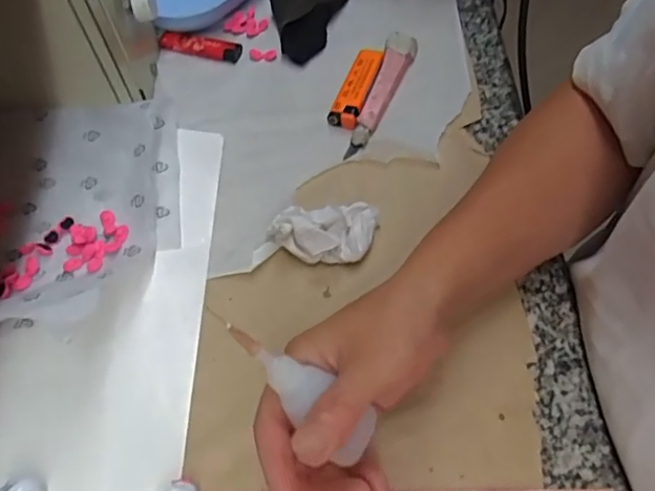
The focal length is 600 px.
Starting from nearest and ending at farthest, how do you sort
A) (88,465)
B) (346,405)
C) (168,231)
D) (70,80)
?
1. (346,405)
2. (88,465)
3. (168,231)
4. (70,80)

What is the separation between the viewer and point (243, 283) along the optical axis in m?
0.405

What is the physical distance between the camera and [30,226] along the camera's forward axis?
427mm

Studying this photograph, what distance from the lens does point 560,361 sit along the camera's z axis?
366 mm

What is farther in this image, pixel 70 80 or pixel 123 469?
pixel 70 80

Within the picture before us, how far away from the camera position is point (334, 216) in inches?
16.04

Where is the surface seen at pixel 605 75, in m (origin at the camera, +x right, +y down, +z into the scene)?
(0.164, -0.101, 0.353)

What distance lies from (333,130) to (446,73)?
11.0cm

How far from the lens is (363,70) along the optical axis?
0.490 metres

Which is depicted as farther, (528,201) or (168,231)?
(168,231)

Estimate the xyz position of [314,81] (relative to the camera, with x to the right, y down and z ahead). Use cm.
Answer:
(-1.1, -13.8, 50.3)

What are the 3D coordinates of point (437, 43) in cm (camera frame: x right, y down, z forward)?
(9.5, -17.4, 51.7)

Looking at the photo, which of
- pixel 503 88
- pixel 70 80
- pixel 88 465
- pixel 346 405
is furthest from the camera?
pixel 70 80

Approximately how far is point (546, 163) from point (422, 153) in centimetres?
12.0

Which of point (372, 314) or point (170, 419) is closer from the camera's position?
point (372, 314)

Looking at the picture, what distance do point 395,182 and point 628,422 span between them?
8.52 inches

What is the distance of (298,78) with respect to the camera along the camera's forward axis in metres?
0.505

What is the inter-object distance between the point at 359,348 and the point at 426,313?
4.2cm

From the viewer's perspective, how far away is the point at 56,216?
429mm

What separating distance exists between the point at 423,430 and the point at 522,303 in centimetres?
10.7

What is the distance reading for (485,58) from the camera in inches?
20.00

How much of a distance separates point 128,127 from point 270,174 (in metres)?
0.110

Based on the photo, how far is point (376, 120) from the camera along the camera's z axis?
47.0 cm
